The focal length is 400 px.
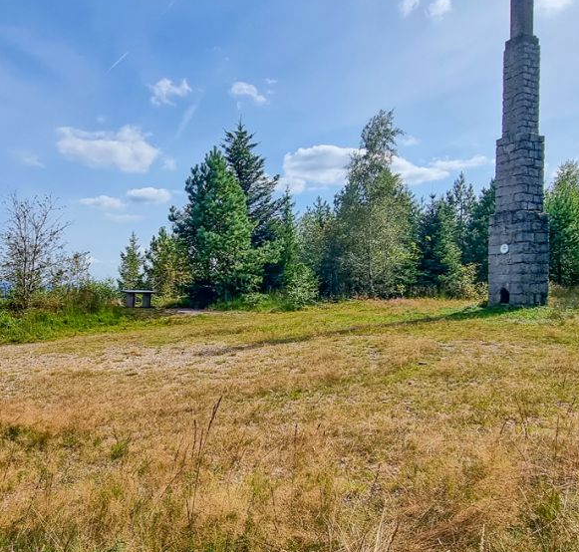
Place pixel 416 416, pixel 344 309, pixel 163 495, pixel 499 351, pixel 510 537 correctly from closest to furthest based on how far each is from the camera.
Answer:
pixel 510 537
pixel 163 495
pixel 416 416
pixel 499 351
pixel 344 309

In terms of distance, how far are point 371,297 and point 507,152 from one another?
9382 millimetres

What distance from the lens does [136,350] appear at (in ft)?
25.1

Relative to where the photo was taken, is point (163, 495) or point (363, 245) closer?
point (163, 495)

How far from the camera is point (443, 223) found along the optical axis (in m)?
22.5

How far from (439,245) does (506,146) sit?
1195 cm

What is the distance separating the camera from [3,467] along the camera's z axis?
294 centimetres

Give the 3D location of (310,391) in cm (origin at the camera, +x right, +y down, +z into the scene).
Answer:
(24, 133, 456)

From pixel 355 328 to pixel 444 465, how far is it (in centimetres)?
680

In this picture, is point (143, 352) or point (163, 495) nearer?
point (163, 495)

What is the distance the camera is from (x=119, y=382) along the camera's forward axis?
527 centimetres

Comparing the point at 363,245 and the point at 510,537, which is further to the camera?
the point at 363,245

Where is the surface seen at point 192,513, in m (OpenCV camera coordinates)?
(-0.49, 1.21, 1.97)

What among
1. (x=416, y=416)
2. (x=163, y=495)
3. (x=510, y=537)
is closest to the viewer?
(x=510, y=537)

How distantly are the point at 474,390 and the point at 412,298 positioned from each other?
47.6ft

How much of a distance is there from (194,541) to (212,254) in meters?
15.0

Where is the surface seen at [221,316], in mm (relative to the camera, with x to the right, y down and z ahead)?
(-2325, 1405, 13664)

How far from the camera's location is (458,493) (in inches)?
82.6

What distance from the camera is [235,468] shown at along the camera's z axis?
108 inches

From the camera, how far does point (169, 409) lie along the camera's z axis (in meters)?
4.05

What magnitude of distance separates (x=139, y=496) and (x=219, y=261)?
14.6 m

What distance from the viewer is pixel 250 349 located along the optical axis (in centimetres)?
732

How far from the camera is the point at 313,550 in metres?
1.71
